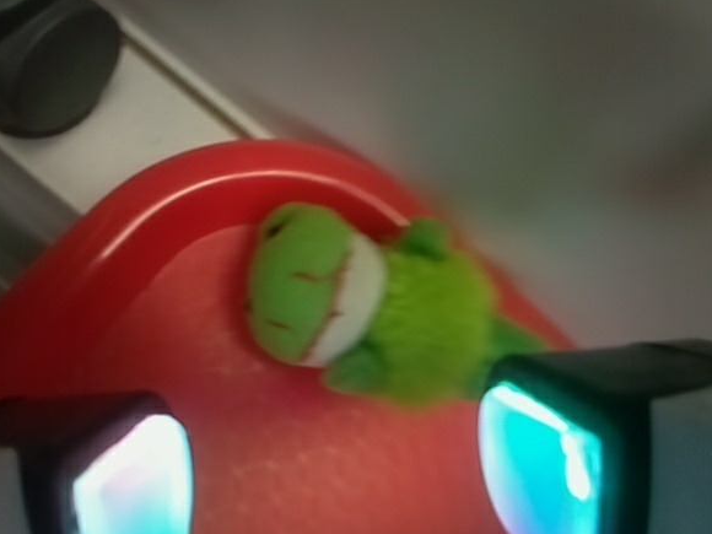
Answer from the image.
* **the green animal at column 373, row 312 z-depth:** 0.087 metres
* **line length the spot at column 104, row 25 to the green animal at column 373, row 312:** 0.086 metres
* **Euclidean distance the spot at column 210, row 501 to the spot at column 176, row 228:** 0.065 metres
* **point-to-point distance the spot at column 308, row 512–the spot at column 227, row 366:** 0.042 metres
